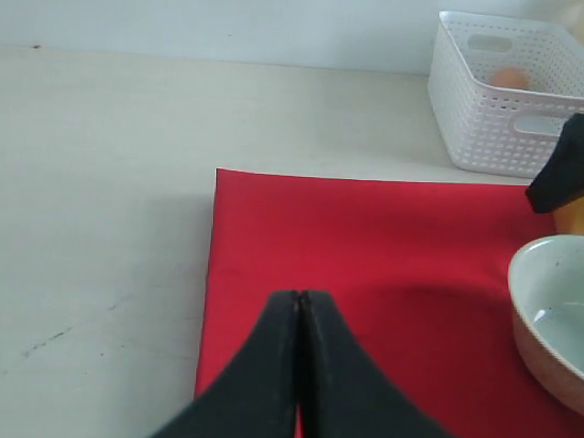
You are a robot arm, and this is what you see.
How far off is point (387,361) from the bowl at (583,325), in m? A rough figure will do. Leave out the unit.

0.13

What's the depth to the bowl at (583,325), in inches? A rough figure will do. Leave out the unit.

13

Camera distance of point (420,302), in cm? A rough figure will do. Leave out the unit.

34

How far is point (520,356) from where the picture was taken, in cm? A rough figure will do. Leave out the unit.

32

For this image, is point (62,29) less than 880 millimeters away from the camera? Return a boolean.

True

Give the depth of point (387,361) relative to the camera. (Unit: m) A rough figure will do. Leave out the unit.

0.31

